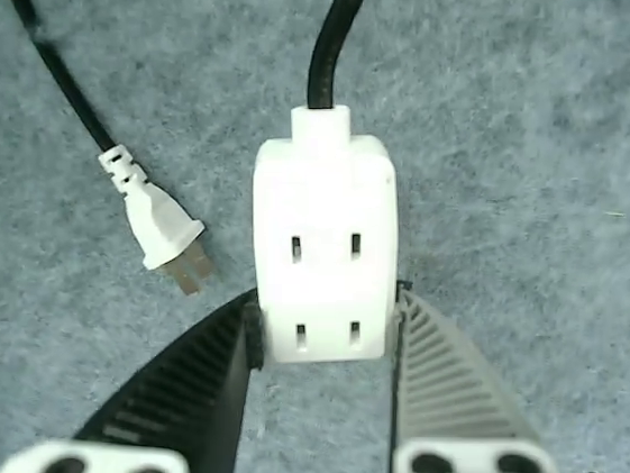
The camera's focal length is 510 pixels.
### How far does the camera sit from the spot at pixel [162, 334]?
~199 millimeters

### What is the depth value of the spot at pixel [441, 462]?
~76 millimeters

### From this vantage point, how far off is the spot at pixel [438, 298]?
~192 millimeters

### Is the distance from the camera to the spot at pixel [340, 245] greater than the distance to the spot at pixel [427, 462]? (Y/N)
Y

### Can you measure the spot at pixel [28, 166] to the spot at pixel [427, 462]?
~152 millimeters

### depth from camera for the spot at pixel [306, 431]
~225 millimeters

